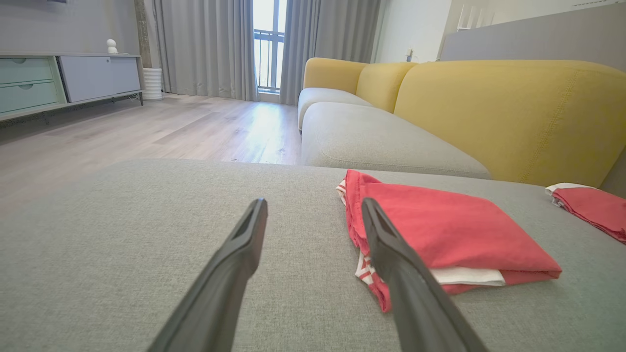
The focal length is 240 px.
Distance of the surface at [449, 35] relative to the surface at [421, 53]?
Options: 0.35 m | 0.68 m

0.35 m

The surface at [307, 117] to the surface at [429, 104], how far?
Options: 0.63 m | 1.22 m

0.63 m

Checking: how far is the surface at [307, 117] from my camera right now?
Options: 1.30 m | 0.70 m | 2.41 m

1.30 m

